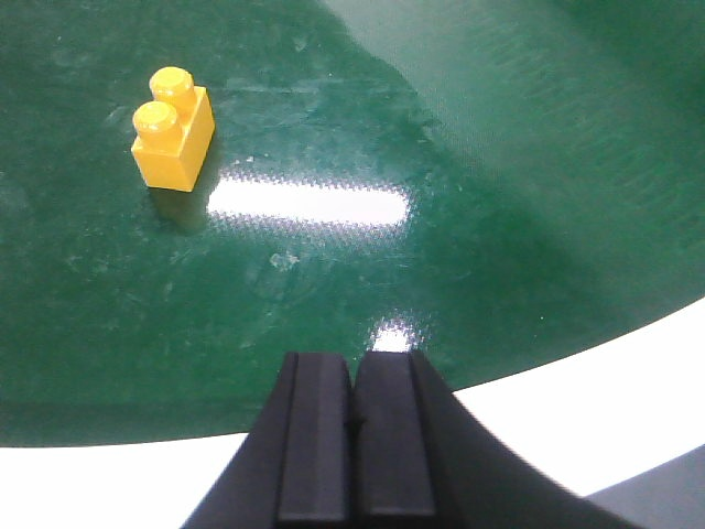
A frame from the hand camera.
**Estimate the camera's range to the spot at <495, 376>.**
31.1 cm

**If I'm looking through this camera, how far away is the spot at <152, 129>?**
32.2 cm

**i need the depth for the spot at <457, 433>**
8.2 cm

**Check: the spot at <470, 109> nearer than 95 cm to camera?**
yes

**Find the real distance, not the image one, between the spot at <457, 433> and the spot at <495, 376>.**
24.3 cm

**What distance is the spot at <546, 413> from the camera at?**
27.5 cm

